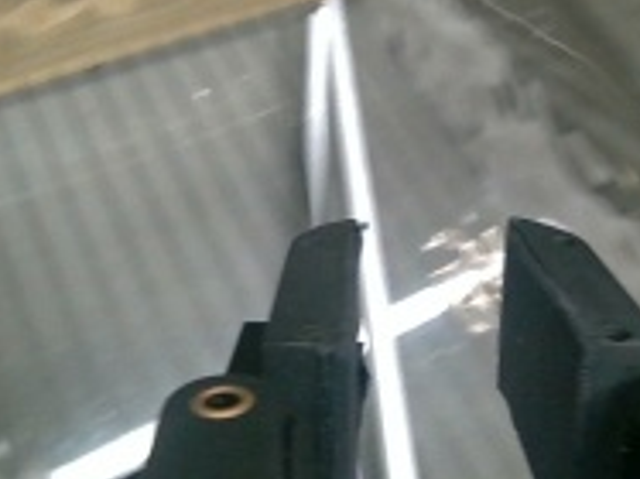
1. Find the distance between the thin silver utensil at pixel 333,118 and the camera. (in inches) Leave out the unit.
9.0
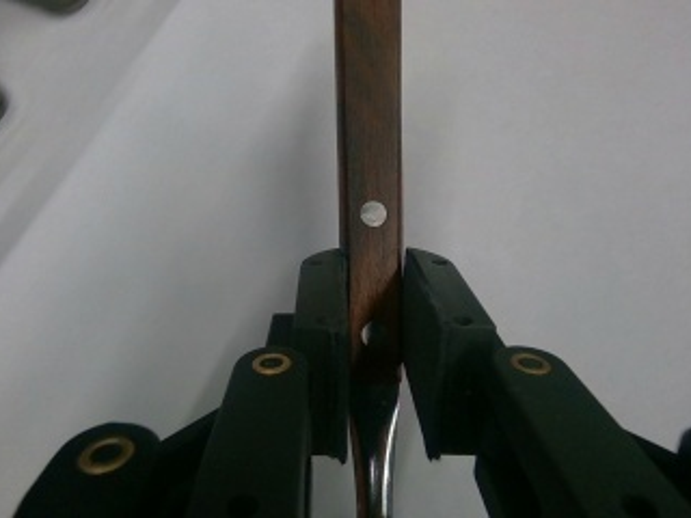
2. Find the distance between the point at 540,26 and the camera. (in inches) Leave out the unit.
7.0
